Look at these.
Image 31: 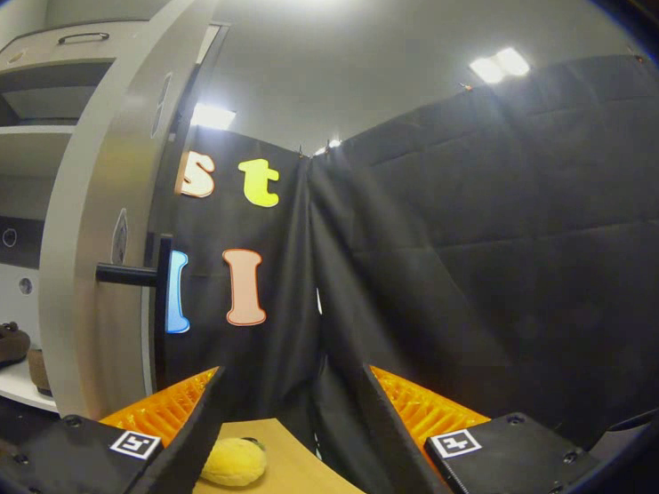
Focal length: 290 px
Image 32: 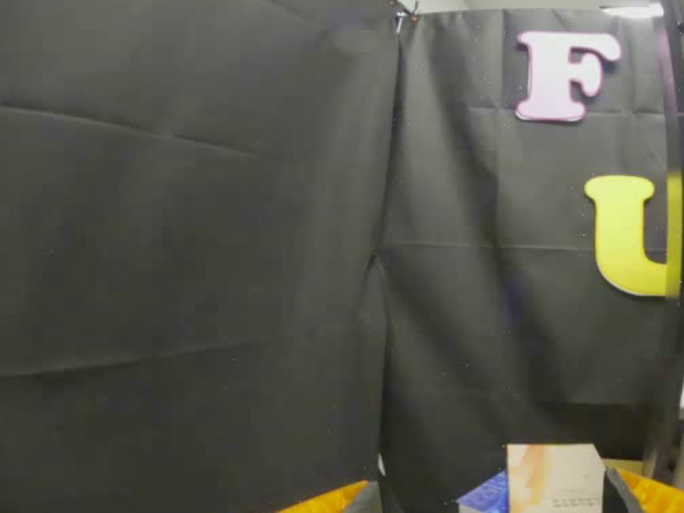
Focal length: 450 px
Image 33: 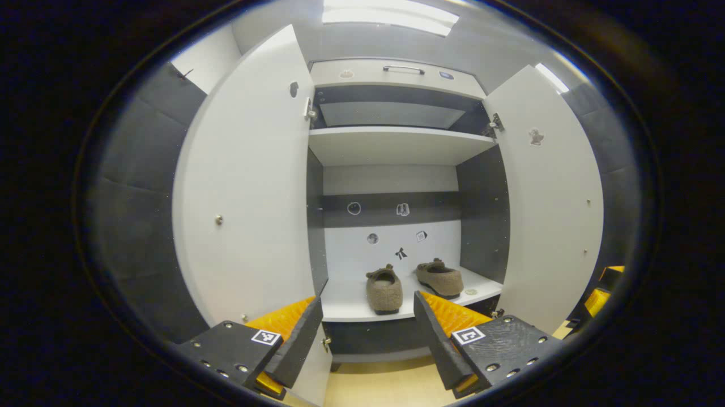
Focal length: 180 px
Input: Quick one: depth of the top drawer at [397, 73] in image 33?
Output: 33.8 cm
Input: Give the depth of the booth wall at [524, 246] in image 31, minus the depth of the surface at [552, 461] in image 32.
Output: -13.6 cm
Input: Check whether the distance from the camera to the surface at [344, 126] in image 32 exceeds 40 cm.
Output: yes
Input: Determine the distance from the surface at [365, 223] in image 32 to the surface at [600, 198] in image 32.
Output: 56.4 cm
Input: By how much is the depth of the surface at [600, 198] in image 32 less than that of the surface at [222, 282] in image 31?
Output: 17.6 cm
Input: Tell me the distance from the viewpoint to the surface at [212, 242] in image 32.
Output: 79.3 cm
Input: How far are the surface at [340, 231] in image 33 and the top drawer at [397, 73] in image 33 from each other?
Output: 56.3 cm
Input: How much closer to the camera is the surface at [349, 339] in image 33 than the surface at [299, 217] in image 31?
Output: 90.0 cm
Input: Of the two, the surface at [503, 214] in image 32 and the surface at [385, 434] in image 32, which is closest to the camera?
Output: the surface at [503, 214] in image 32
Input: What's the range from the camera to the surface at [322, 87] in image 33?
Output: 35.4 cm
